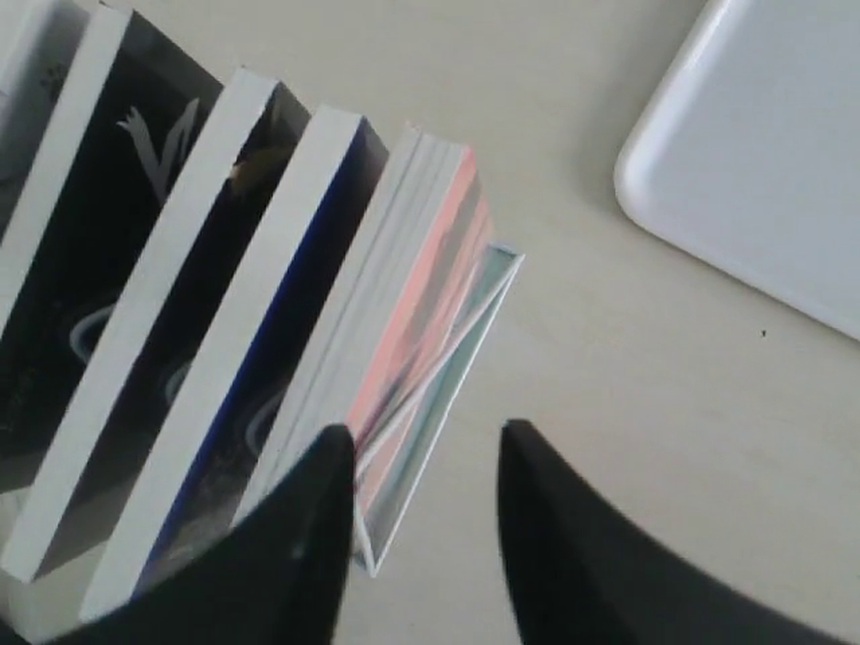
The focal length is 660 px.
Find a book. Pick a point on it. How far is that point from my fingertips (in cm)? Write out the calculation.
Where the fingertips would meet: pixel (425, 472), depth: about 12.0 cm
Book: pixel (219, 198), depth: about 16.9 cm
Forward = object depth - fingertip depth = 16.9 - 12.0 = 4.9 cm
Right of the fingertips: about -5.2 cm
Down from the fingertips: about -5.7 cm
Total distance = sqrt(forward^2 + right^2 + down^2) = sqrt(4.9^2 + (-5.2)^2 + (-5.7)^2) = 9.1 cm
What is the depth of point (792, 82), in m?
0.338
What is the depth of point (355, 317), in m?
0.152
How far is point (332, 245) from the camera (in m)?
0.183
